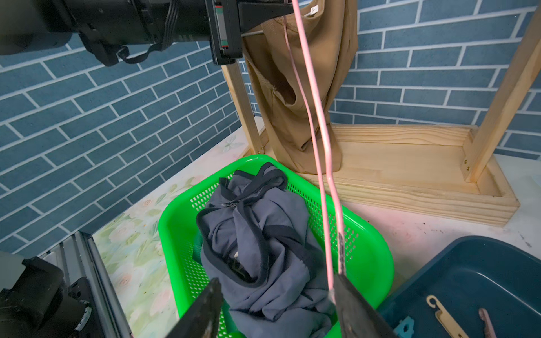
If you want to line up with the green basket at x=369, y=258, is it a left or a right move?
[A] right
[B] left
A
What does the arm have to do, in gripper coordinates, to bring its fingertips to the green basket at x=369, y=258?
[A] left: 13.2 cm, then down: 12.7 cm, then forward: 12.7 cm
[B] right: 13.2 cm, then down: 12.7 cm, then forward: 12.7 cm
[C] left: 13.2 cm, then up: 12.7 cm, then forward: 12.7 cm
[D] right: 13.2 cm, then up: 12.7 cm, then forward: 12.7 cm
B
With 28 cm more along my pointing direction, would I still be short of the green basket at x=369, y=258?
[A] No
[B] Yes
A
